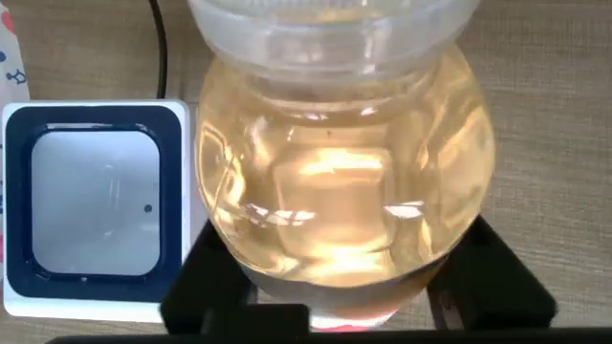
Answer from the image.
pixel x=15, y=237 observed depth (inches): 5.7
pixel x=477, y=233 observed depth (inches): 3.2
pixel x=152, y=25 depth value (inches): 8.9
d(pixel x=15, y=237, pixel x=152, y=25) (inches): 6.4
depth margin pixel x=172, y=38 over pixel x=566, y=283 (inches): 1.7
viewer distance to pixel x=476, y=230 (inches): 3.3
depth to pixel x=165, y=114 (inches): 5.6
